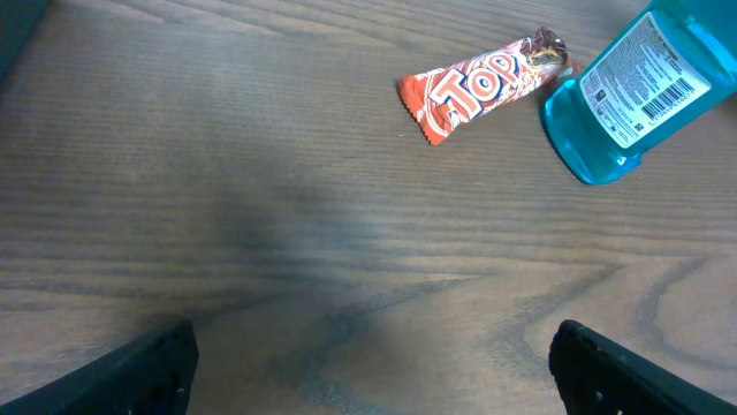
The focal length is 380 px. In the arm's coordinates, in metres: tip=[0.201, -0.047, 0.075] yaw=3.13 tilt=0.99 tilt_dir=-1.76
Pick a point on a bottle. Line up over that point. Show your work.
Bottle: at (661, 75)
Going straight down, the gripper lands at: (317, 373)
Error right in the picture ≈ 0.168 m
Error up in the picture ≈ 0.149 m
Picture right, in the arm's axes = (cos(yaw), sin(yaw)) = (cos(3.13), sin(3.13)) = (-1.000, 0.012)
Picture up, in the arm's axes = (-sin(yaw), cos(yaw)) = (-0.012, -1.000)
Move = error right · picture right + error up · picture up = 0.168 · (-1.000, 0.012) + 0.149 · (-0.012, -1.000) = (-0.170, -0.147) m
Goal = tip + move = (0.201, -0.047) + (-0.170, -0.147) = (0.031, -0.194) m
Length of the move = √((-0.170)² + (-0.147)²) = 0.225 m
Lined up already (within 0.02 m)? 0.225 ≥ 0.02, so no
